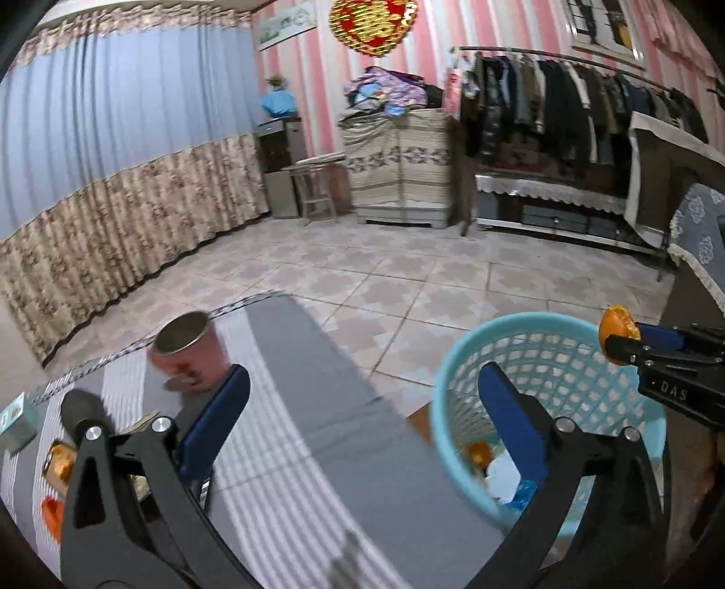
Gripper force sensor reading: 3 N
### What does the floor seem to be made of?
The floor seems to be made of ceramic tiles.

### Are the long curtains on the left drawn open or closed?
Drawn closed

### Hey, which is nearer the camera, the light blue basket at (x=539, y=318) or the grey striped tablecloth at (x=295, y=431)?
grey striped tablecloth

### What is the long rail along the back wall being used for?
Hanging clothes

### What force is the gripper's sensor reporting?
3 N

